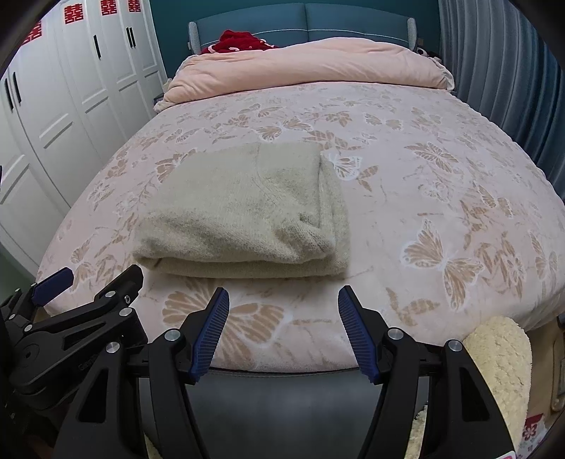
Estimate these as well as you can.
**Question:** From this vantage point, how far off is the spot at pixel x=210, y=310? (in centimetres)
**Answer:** 9.6

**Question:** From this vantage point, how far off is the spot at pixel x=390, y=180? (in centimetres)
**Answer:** 34.7

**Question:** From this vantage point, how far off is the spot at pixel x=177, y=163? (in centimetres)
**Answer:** 46.4

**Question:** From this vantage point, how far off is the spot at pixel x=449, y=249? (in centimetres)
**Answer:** 24.5

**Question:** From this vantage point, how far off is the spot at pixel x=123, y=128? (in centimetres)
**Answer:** 119.0

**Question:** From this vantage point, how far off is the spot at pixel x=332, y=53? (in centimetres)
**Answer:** 86.9

